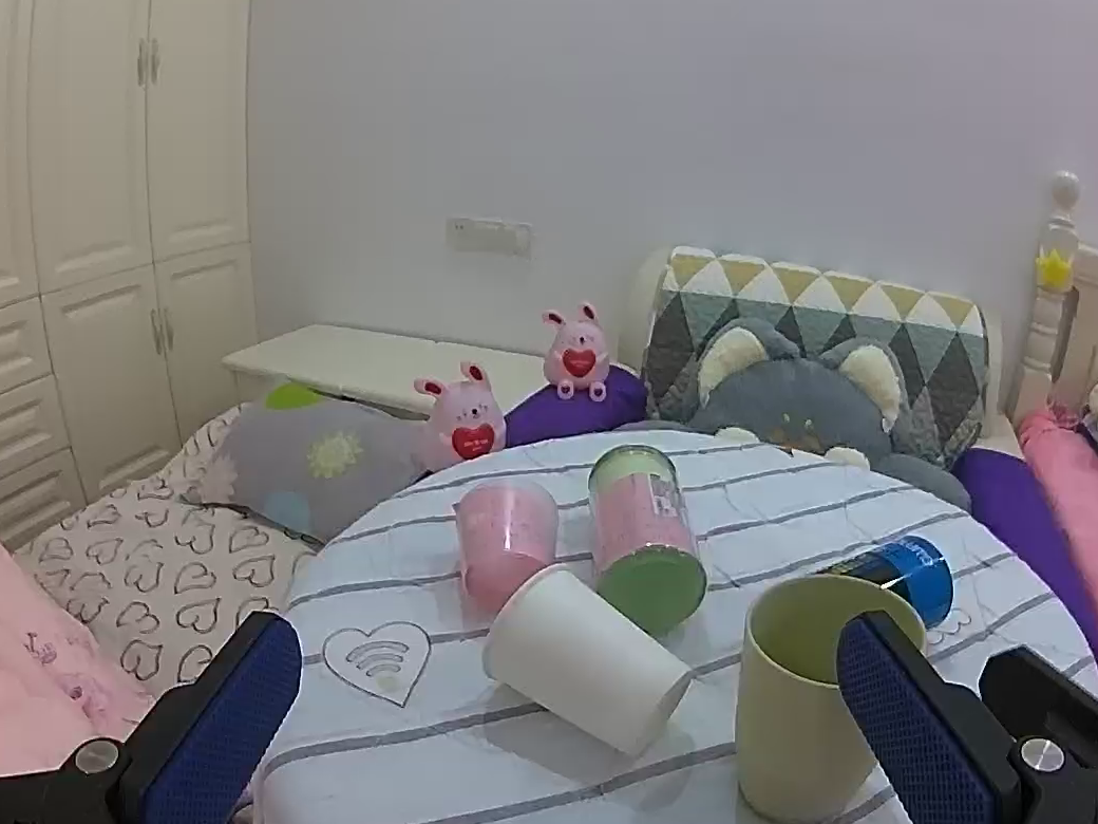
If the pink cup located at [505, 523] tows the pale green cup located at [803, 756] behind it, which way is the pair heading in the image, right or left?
left
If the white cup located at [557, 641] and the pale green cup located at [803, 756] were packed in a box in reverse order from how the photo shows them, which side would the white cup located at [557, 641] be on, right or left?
right
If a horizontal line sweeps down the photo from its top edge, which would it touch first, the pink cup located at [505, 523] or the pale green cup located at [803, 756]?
the pink cup
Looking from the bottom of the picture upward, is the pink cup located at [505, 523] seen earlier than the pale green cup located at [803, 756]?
no
